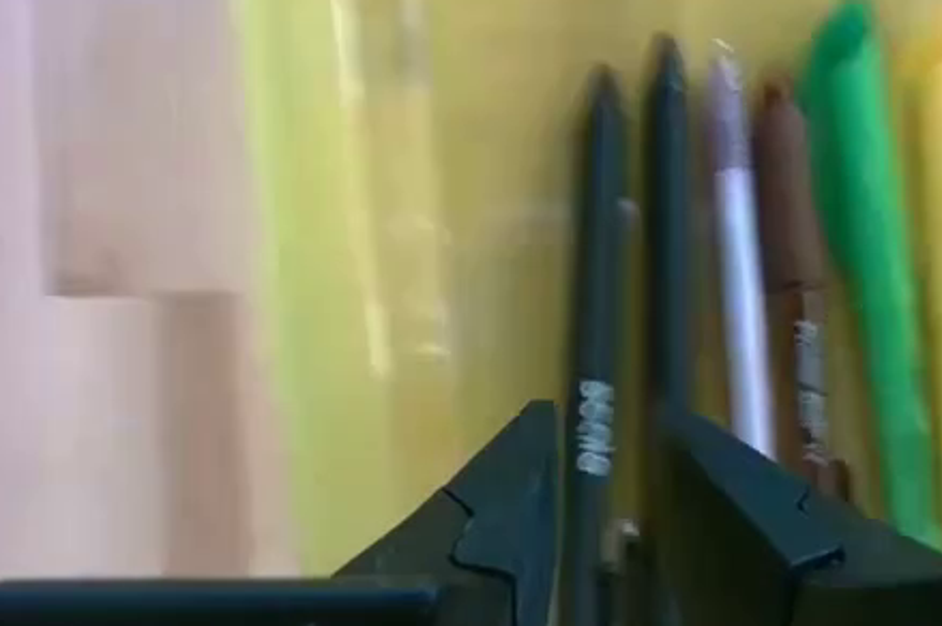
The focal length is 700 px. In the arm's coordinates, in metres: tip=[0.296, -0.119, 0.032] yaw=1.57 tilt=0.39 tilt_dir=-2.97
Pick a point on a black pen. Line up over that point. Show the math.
Black pen: at (589, 408)
Going straight down, the gripper lands at: (613, 416)
Error right in the image: about -0.005 m
Error up in the image: about 0.001 m
Image right, in the arm's axes = (cos(yaw), sin(yaw)) = (cos(1.57), sin(1.57)) = (0.001, 1.000)
Image up, in the arm's axes = (-sin(yaw), cos(yaw)) = (-1.000, 0.001)
Move = error right * image right + error up * image up = -0.005 * (0.001, 1.000) + 0.001 * (-1.000, 0.001) = (-0.001, -0.005) m
Goal = tip + move = (0.296, -0.119) + (-0.001, -0.005) = (0.295, -0.124) m
Length of the move = sqrt((-0.001)^2 + (-0.005)^2) = 0.005 m
Lined up before the move (within 0.02 m)? 0.005 < 0.02, so yes
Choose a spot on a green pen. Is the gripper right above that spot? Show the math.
Green pen: at (861, 196)
Going straight down, the gripper lands at: (613, 416)
Error right in the image: about 0.049 m
Error up in the image: about 0.043 m
Image right, in the arm's axes = (cos(yaw), sin(yaw)) = (cos(1.57), sin(1.57)) = (0.001, 1.000)
Image up, in the arm's axes = (-sin(yaw), cos(yaw)) = (-1.000, 0.001)
Move = error right * image right + error up * image up = 0.049 * (0.001, 1.000) + 0.043 * (-1.000, 0.001) = (-0.043, 0.049) m
Goal = tip + move = (0.296, -0.119) + (-0.043, 0.049) = (0.253, -0.070) m
Length of the move = sqrt((-0.043)^2 + 0.049^2) = 0.065 m
Lined up (within 0.02 m)? 0.065 >= 0.02, so no
